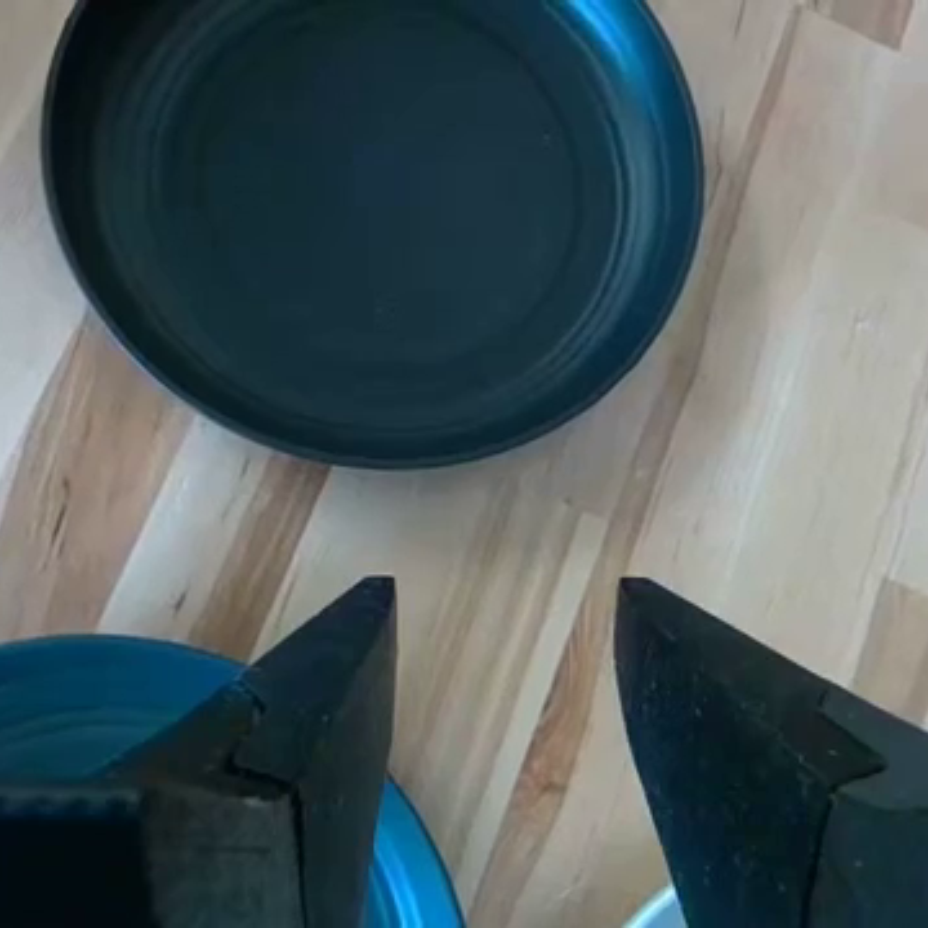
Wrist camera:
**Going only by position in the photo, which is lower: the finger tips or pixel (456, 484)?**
the finger tips

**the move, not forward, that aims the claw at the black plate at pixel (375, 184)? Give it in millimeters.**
32 left and 51 up

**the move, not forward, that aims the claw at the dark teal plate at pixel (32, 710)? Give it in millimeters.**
119 left and 79 down

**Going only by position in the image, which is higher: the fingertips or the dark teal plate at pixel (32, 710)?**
the fingertips

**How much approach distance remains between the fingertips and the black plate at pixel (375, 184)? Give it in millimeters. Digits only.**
188

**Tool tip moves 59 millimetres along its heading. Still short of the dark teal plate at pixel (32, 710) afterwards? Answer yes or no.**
yes

